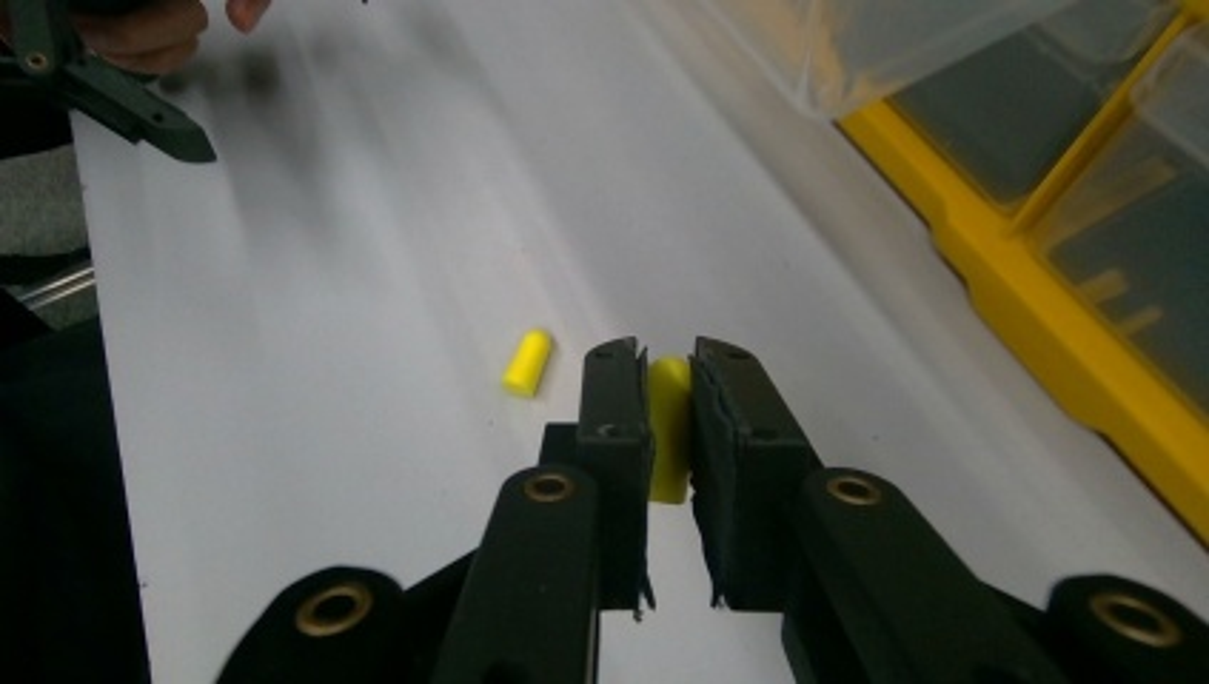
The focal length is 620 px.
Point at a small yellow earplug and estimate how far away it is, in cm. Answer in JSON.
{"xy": [668, 377], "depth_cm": 9.2}
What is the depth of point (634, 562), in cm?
7.3
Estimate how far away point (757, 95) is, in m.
0.275
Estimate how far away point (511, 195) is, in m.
0.268
